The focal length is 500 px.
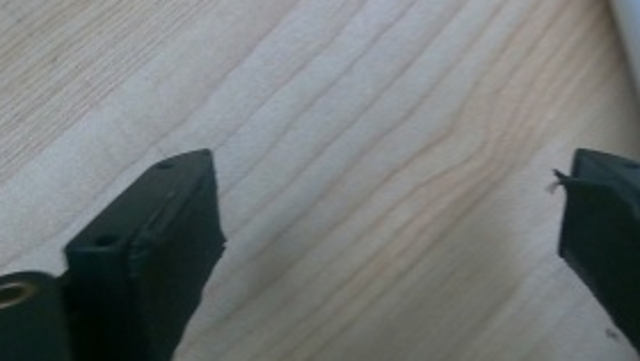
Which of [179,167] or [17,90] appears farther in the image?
[17,90]

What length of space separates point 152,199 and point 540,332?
0.09 meters

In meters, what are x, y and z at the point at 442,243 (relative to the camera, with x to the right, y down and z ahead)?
(0.030, 0.015, 0.117)

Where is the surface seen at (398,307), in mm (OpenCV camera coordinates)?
(19, 30, 115)

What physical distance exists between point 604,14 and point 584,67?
1.7 cm

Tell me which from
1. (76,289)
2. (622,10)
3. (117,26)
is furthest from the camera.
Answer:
(117,26)

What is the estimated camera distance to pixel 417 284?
11.6 cm

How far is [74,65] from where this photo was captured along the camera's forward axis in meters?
0.13

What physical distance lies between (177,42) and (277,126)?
3.6cm

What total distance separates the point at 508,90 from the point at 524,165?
0.066ft

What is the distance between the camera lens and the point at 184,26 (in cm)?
13.4

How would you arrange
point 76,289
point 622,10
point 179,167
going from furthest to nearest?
point 622,10 > point 179,167 > point 76,289

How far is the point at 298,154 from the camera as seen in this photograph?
4.90 inches

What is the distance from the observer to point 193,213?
0.09 meters

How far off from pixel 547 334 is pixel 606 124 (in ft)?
0.18

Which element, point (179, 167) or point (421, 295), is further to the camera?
point (421, 295)

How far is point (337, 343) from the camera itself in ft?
0.38

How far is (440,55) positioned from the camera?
12.7 centimetres

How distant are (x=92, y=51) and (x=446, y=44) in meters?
0.09

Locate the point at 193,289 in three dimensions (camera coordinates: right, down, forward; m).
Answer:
(-0.021, 0.019, 0.086)

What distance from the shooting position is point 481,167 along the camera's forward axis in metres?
0.12

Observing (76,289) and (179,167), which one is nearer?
(76,289)

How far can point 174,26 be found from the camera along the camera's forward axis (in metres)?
0.14
